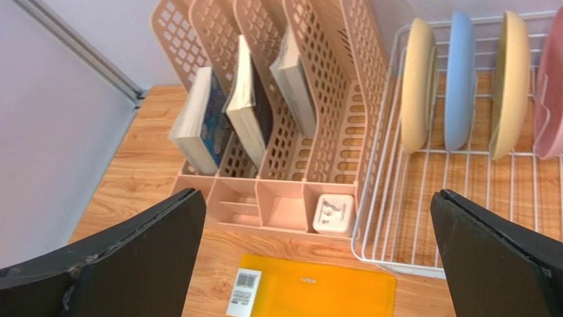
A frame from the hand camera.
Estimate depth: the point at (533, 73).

About 59.7 centimeters

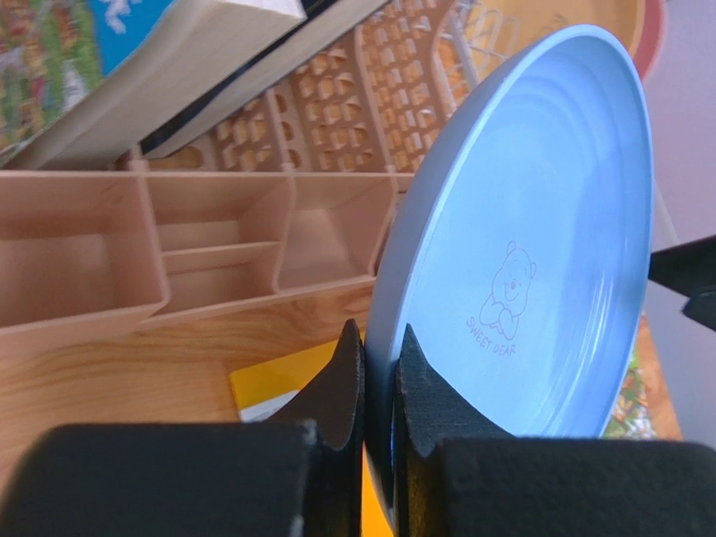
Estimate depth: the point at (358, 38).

About 34.1 centimeters

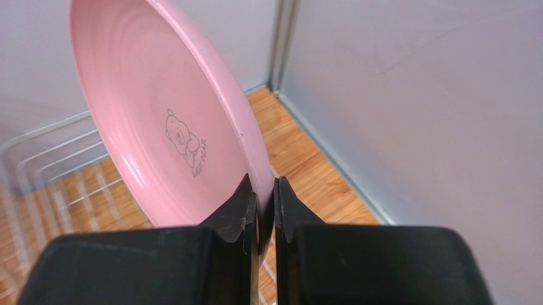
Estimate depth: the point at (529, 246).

About 33.4 centimeters

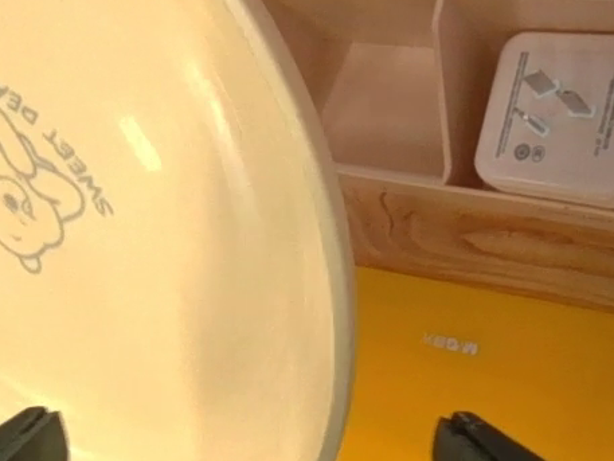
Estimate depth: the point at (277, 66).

About 13.2 centimeters

